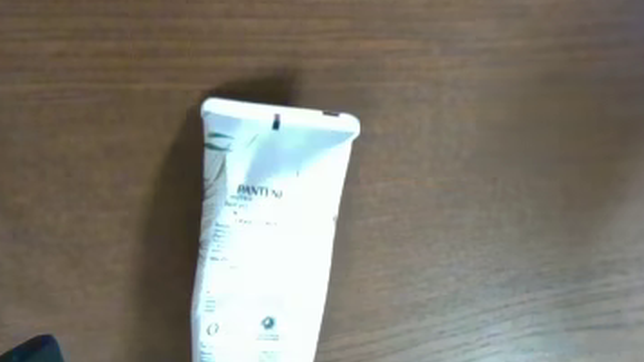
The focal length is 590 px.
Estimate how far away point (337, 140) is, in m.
0.270
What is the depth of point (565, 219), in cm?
34.7
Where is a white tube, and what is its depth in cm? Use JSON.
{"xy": [277, 149], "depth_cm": 26.9}
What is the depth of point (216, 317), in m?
0.268
